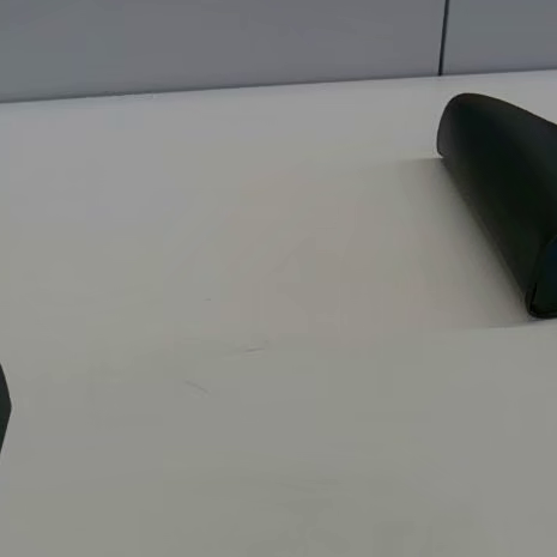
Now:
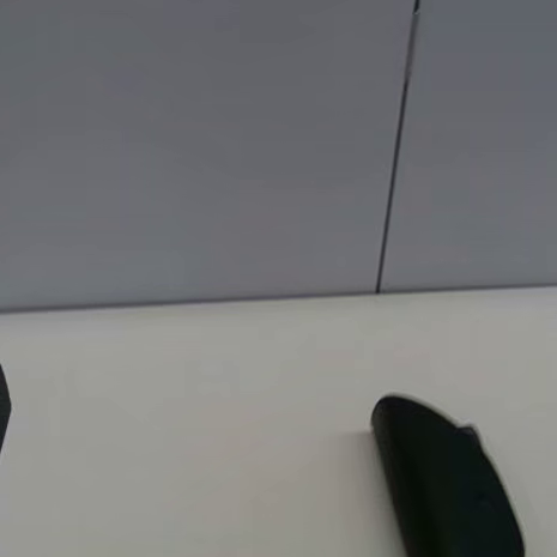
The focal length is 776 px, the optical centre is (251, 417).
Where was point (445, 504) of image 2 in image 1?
[530, 154]
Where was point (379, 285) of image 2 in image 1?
[441, 68]
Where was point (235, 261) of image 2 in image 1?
[283, 36]
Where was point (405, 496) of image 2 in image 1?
[481, 170]
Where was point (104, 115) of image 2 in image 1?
out of view
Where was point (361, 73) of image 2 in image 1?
out of view
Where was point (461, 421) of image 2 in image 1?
hidden
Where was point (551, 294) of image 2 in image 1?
out of view
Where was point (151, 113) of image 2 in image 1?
out of view
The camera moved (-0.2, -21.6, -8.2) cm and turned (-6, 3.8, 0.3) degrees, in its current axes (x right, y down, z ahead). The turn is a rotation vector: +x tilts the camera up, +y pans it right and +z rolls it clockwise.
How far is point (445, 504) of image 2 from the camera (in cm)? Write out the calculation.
Match in image 1: (530, 154)
Lens distortion: small
Corrected for the turn = (530, 154) rotated by (6, -3.8, -0.3) degrees = (482, 65)
Disparity in y = 65 - 504 = -439 px
Pixels from centre = 65 - 417 = -352 px
Depth = (focal length * move down - pixels from centre * move ahead) / disparity = (776 * (-21.6) - (-352) * (-8.2)) / (-439) = (-16761.6 - 2886.4) / (-439) = -19648 / (-439) = 44.8 cm
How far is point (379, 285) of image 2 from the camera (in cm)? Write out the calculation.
Match in image 1: (441, 68)
Lens distortion: small
Corrected for the turn = (441, 68) rotated by (6, -3.8, -0.3) degrees = (394, -30)
Disparity in y = -30 - 285 = -315 px
Pixels from centre = -30 - 417 = -447 px
Depth = (focal length * move down - pixels from centre * move ahead) / disparity = (776 * (-21.6) - (-447) * (-8.2)) / (-315) = (-16761.6 - 3665.4) / (-315) = -20427 / (-315) = 64.8 cm
